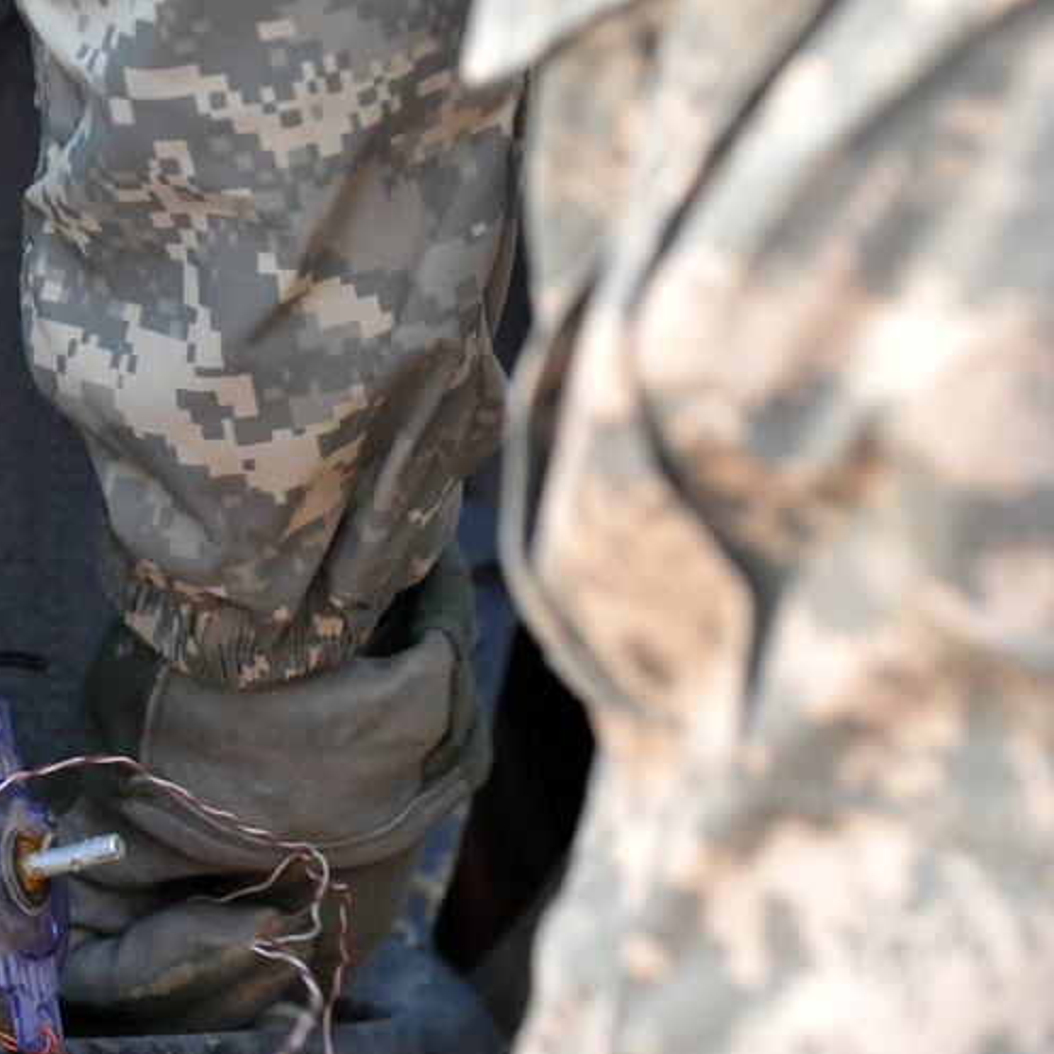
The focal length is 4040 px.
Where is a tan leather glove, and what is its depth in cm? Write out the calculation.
Position in the image: (268, 780)
Edges: (64, 984), (468, 627)
Apparent span = √((468 − 64)² + (984 − 627)²) = 539 px
Real span ≈ 13.3 cm
Depth = focal length × real span ÷ apparent span = 4040 × 13.3 ÷ 539 = 99.7 cm
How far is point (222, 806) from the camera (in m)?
0.990
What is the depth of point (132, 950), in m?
0.998
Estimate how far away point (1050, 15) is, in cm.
64.8
